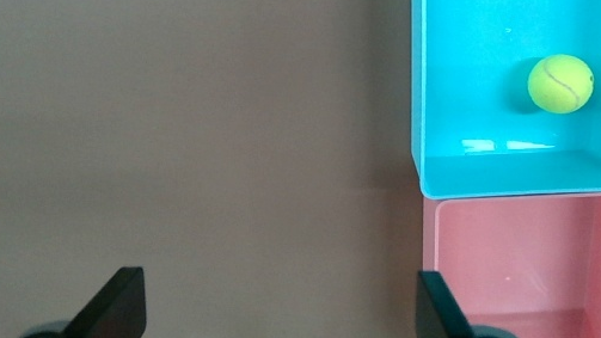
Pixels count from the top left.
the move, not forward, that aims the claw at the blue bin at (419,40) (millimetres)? right: 119 millimetres and up: 97 millimetres
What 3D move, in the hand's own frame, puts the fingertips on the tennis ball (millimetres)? right: 277 millimetres, up: 52 millimetres and forward: 334 millimetres
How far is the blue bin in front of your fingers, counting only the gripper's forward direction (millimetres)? 309 millimetres
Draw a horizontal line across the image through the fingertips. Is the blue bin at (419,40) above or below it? above
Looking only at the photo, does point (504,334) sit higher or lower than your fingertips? lower
